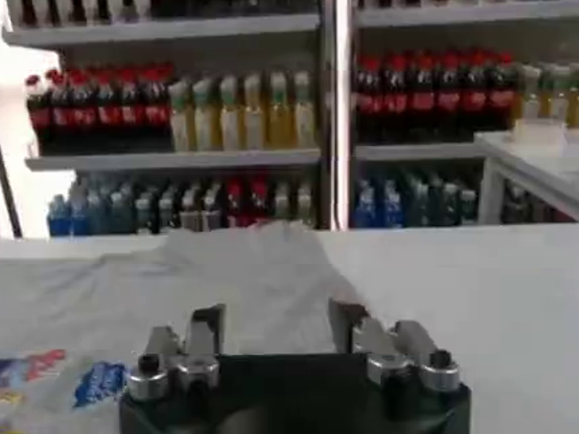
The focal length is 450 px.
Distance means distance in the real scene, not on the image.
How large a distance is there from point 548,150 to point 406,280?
0.661 metres

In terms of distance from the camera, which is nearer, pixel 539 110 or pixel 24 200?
pixel 539 110

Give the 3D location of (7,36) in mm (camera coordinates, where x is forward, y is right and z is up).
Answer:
(1222, -804, 512)

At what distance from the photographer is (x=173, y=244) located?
0.534 meters

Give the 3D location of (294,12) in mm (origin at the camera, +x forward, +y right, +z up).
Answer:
(1189, 11, 544)

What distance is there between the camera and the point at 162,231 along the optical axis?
53.58 inches

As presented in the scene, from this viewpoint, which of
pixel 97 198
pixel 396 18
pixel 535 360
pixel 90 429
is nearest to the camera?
pixel 90 429

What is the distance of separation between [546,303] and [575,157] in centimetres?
59.7

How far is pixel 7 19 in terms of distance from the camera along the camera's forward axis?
1.252 meters

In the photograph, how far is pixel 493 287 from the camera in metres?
0.426

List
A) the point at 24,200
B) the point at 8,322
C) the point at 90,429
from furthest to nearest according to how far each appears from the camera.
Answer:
1. the point at 24,200
2. the point at 8,322
3. the point at 90,429

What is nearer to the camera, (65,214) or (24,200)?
(65,214)

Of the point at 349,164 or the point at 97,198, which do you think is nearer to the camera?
the point at 349,164

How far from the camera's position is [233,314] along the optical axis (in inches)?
15.42

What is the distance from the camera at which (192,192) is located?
139.3cm

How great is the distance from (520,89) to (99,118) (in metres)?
1.186

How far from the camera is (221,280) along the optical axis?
1.474 feet

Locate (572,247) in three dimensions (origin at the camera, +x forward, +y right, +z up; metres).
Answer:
(0.503, 0.314, -0.034)

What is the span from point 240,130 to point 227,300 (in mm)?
926

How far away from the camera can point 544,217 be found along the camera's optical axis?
131.7 cm

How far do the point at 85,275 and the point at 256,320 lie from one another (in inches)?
8.31

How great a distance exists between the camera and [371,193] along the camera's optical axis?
4.496 ft

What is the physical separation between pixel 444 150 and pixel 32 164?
3.986ft
